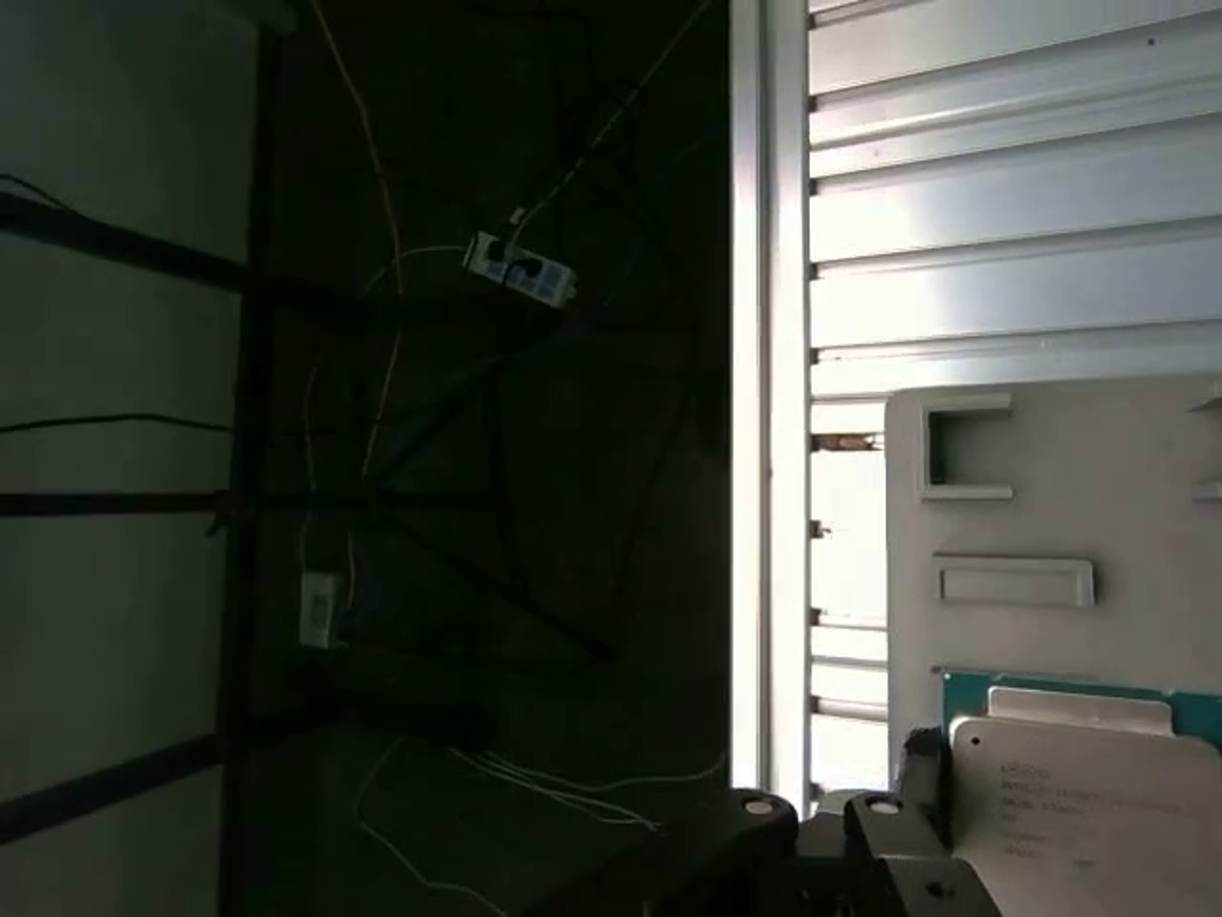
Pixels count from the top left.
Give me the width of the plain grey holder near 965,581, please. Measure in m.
That'd be about 0.019 m.
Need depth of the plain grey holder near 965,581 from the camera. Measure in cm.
The depth is 29.4 cm.
